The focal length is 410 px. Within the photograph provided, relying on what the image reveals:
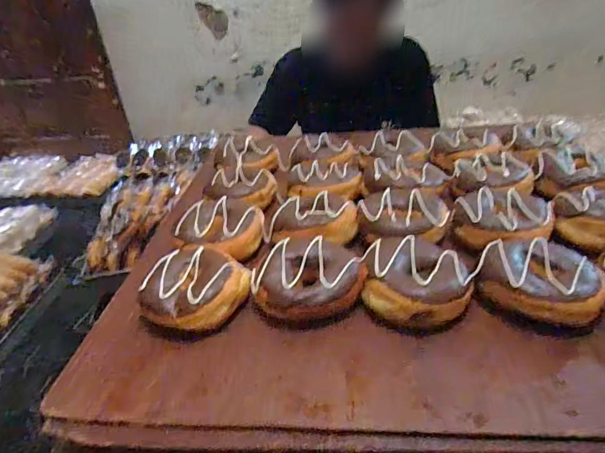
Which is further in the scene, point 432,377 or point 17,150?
point 17,150

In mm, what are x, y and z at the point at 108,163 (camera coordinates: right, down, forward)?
(-1013, -331, 2148)

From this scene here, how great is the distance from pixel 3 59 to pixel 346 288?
2.542 m

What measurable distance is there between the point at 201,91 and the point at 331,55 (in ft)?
4.357

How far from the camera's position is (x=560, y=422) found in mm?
275

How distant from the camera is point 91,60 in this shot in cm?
211.6

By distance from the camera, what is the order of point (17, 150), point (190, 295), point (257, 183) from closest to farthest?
point (190, 295)
point (257, 183)
point (17, 150)

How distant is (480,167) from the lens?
520 mm

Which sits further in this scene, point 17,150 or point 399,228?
point 17,150

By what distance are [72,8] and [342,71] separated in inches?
65.57

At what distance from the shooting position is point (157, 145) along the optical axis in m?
2.067

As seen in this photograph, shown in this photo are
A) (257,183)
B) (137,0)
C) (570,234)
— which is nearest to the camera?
(570,234)

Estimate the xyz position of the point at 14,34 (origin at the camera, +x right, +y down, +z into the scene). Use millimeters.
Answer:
(-1453, -974, 2079)

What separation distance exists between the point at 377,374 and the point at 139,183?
0.935 m

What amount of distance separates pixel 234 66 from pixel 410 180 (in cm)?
182.5

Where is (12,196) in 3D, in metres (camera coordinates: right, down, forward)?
(-1.424, -0.146, 2.024)

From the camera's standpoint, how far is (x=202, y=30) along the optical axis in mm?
2013

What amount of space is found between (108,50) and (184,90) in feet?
1.313

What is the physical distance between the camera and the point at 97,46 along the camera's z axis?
2.070 m

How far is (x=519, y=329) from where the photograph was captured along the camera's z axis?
1.096ft

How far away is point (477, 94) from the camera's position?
2005 mm

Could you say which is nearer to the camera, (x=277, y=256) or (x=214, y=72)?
(x=277, y=256)

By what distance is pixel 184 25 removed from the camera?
6.569ft
